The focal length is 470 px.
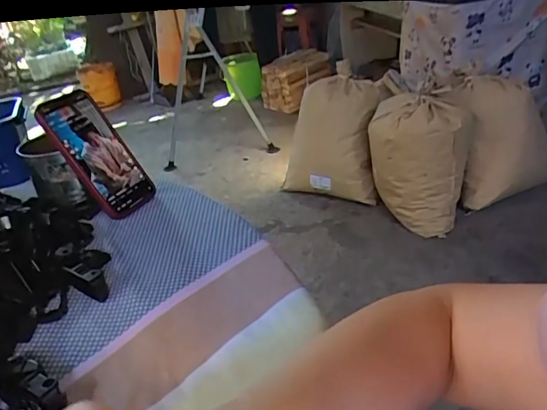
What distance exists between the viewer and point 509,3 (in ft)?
6.59

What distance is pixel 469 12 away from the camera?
2019 millimetres

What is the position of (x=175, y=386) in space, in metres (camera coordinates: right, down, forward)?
(-0.072, 0.133, 0.345)

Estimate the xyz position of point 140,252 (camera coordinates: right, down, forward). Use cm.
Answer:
(-14.5, 5.2, 51.1)

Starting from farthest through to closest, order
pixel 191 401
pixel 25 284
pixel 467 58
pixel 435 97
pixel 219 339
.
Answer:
pixel 467 58, pixel 435 97, pixel 25 284, pixel 219 339, pixel 191 401

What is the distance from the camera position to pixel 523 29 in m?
2.12

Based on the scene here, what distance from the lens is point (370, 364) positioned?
278 millimetres

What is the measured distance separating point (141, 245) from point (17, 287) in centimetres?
13.2

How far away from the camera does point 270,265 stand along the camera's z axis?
18.27 inches

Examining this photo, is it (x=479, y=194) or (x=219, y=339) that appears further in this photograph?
(x=479, y=194)

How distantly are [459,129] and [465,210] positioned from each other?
0.34 meters

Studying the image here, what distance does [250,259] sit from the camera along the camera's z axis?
46.5 centimetres

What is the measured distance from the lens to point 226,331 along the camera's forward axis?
0.40 metres

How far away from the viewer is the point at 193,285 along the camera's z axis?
44.1 cm

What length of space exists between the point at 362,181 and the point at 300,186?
44.7 centimetres

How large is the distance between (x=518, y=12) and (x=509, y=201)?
82.9 cm

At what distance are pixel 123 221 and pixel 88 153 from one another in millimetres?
93

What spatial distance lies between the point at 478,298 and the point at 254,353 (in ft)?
0.54

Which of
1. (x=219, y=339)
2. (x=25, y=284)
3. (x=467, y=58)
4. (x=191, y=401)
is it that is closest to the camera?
(x=191, y=401)

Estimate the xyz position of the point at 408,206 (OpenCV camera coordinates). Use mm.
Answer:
(534, 6, 1862)

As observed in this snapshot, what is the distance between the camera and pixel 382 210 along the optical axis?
2.03m

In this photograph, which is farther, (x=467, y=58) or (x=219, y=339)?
(x=467, y=58)
